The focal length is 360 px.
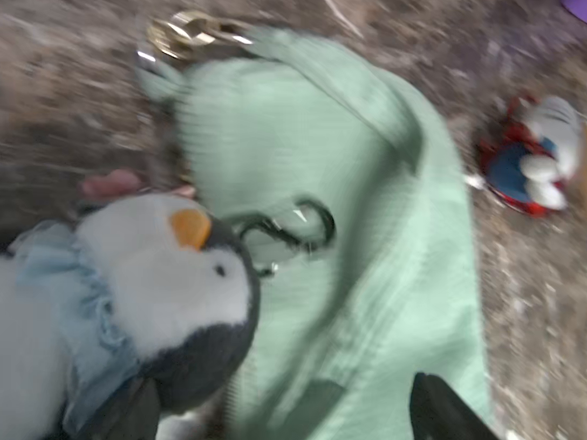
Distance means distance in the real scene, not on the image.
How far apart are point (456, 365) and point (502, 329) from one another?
7.8 cm

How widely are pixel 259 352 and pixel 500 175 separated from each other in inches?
7.37

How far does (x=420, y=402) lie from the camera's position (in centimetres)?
9.7

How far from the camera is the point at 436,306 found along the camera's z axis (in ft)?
0.630

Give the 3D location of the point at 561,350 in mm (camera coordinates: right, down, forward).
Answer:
(193, 87, 277)

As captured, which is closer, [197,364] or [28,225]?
[197,364]

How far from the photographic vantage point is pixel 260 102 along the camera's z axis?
0.167 meters

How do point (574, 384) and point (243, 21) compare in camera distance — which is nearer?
point (243, 21)

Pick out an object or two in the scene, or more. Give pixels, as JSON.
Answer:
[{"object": "penguin", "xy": [27, 337]}]

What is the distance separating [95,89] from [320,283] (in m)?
0.135

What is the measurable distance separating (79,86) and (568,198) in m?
0.355

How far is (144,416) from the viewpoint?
0.088 m

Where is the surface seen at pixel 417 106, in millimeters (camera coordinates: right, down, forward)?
(59, -52, 172)

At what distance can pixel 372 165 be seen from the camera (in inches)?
7.10

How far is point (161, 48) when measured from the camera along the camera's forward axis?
0.540 feet

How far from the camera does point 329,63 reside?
0.165 m

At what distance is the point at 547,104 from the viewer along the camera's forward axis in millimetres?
249

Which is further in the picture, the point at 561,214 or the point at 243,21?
the point at 561,214
